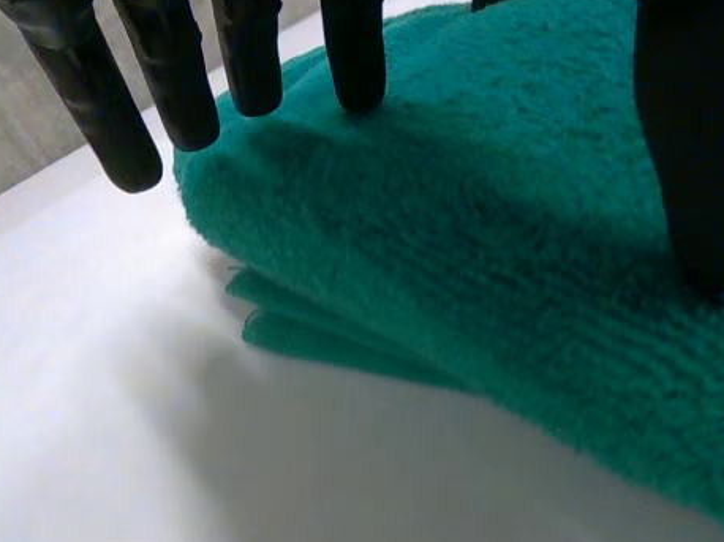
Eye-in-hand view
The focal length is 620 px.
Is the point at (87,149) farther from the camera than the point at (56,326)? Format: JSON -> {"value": true}
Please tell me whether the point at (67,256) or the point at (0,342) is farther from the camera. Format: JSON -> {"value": "point at (67,256)"}
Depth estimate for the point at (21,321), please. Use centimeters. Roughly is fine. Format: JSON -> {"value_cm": 28}
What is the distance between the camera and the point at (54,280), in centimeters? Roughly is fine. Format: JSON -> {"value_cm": 30}
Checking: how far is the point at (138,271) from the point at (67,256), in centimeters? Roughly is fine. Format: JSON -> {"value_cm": 7}
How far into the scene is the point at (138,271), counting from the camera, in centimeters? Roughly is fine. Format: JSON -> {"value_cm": 27}
